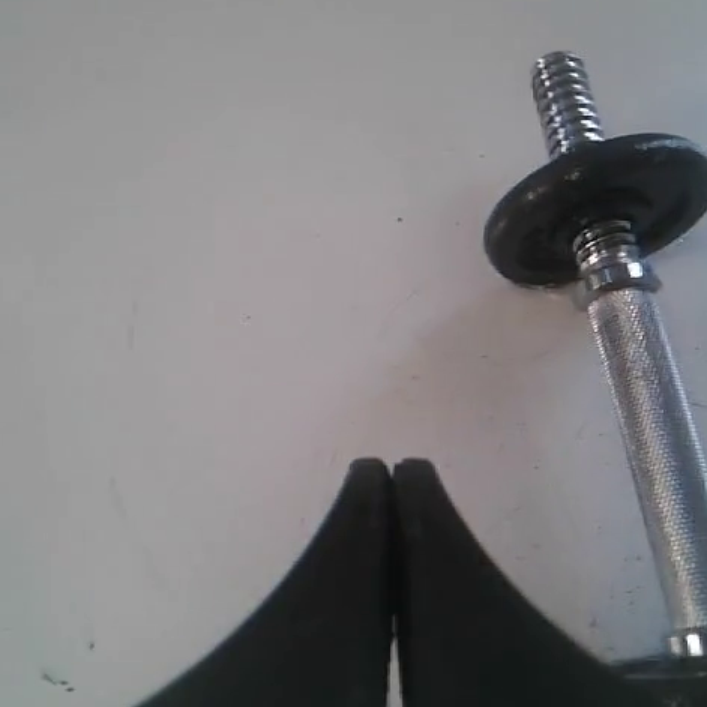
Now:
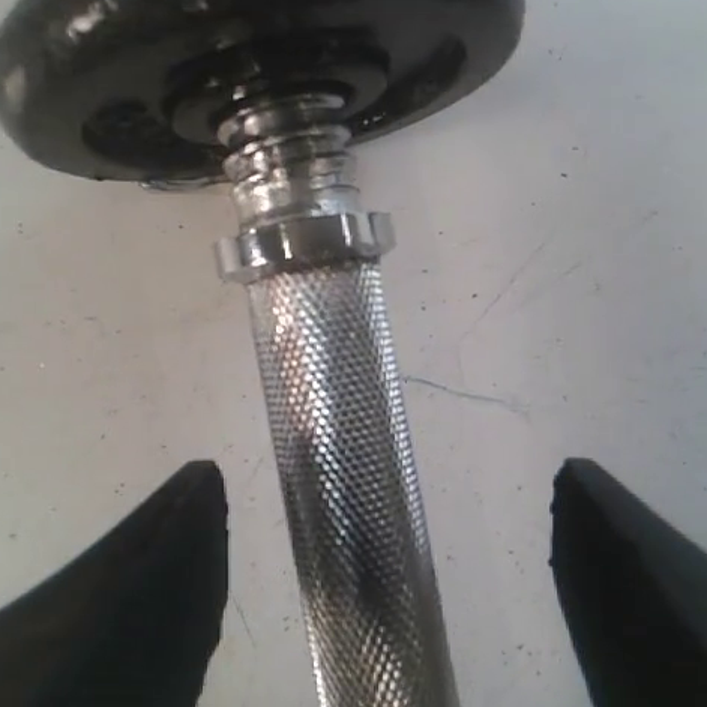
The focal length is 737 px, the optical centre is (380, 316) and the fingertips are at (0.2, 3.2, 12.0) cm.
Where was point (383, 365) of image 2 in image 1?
[661, 335]
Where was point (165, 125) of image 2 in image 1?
[547, 246]
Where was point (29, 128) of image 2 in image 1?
[499, 248]
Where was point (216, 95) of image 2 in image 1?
[573, 225]
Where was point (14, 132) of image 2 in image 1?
[490, 252]
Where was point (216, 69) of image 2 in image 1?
[574, 212]
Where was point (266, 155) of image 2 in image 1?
[596, 246]
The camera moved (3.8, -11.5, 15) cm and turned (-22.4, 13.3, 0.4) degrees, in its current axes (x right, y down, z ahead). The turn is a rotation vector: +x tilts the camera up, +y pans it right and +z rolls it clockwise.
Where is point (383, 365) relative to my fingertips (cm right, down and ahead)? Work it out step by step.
Match in image 1: (661, 335)
Lens distortion: small
With the camera's turn undone = (661, 335) rotated by (22.4, -13.3, -0.4) degrees = (487, 40)
Shift in y = 40 − 365 = -325 px
Pixels from centre = 40 − 316 = -276 px
Depth = (focal length × move down − pixels from centre × move ahead) ÷ shift = (737 × (-11.5) − (-276) × 15) ÷ (-325) = (-8475.5 − (-4140)) ÷ (-325) = -4335.5 ÷ (-325) = 13.3 cm
Right of the camera = (x − centre x) × depth ÷ focal length = (383 − 380) × 13.3 ÷ 737 = 0.1 cm
Down from the camera = (y − centre y) × depth ÷ focal length = (365 − 316) × 13.3 ÷ 737 = 0.9 cm
From the fingertips = (right, down, depth) − fingertips = (0.1, 0.9, 13.3) − (0.2, 3.2, 12.0) = (-0.1, -2.3, 1.3) cm
Between the fingers? no
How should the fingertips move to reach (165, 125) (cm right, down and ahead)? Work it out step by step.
Match in image 1: (547, 246)
Lens distortion: small
With the camera's turn undone = (547, 246) rotated by (22.4, -13.3, -0.4) degrees = (379, -68)
Shift in x = 379 − 165 = 214 px
Pixels from centre = 379 − 380 = -1 px
Depth = (focal length × move right − pixels from centre × move ahead) ÷ shift = (737 × 3.8 − (-1) × 15) ÷ 214 = (2800.6 − (-15)) ÷ 214 = 2815.6 ÷ 214 = 13.2 cm
Right of the camera = (x − centre x) × depth ÷ focal length = (165 − 380) × 13.2 ÷ 737 = -3.9 cm
Down from the camera = (y − centre y) × depth ÷ focal length = (125 − 316) × 13.2 ÷ 737 = -3.4 cm
From the fingertips = (right, down, depth) − fingertips = (-3.9, -3.4, 13.2) − (0.2, 3.2, 12.0) = (-4.1, -6.6, 1.2) cm
Between the fingers? no
